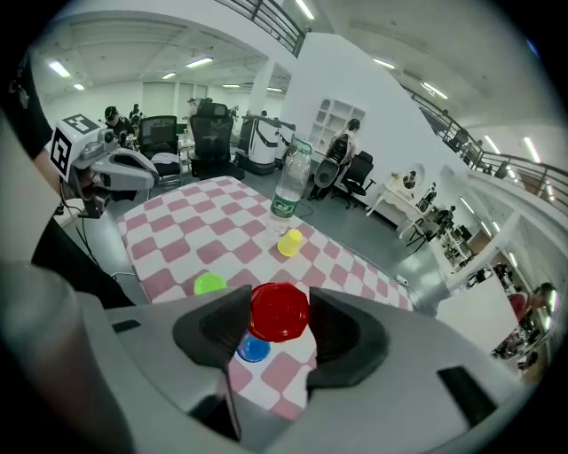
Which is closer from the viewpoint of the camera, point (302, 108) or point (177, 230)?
point (177, 230)

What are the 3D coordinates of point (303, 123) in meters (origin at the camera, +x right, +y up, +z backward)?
(0.542, 2.336, -2.709)

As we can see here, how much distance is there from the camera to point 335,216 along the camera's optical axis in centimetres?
227.0

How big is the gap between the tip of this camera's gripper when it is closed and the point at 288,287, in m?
0.015

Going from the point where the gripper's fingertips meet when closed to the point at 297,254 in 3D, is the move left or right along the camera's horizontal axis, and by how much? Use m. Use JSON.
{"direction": "right", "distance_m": 0.067}

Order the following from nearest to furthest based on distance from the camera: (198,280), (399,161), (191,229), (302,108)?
(198,280) → (191,229) → (399,161) → (302,108)

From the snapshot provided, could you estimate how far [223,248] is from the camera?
0.399 m

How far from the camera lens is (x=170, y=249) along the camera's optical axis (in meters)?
0.335

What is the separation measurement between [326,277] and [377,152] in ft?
10.221

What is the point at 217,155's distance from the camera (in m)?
1.499

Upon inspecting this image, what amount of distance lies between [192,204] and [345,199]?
3.157m

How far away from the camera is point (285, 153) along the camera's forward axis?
9.684ft

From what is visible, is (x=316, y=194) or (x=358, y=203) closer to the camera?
(x=316, y=194)

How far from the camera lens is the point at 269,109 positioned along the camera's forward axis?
4586 millimetres

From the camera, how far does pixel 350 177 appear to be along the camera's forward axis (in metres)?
2.697

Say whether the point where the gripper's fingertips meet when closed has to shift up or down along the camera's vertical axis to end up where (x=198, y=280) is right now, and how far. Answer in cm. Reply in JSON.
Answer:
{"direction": "down", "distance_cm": 6.6}

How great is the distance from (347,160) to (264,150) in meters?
1.501

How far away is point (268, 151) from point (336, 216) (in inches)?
70.16

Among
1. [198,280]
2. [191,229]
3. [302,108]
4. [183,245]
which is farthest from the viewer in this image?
[302,108]

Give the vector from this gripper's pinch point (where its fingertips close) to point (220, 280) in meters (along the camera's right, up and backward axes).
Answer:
(-0.120, -0.068, -0.150)

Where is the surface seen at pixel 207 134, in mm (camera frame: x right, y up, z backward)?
(-854, 1033, -1279)

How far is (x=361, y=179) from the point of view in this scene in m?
2.620

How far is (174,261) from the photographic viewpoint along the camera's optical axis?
1.039ft

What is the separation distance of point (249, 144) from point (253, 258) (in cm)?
250.7

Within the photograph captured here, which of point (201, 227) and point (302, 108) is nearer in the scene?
point (201, 227)

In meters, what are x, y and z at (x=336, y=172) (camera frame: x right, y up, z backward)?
(0.887, 0.805, -1.967)

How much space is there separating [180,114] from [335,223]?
220.35 inches
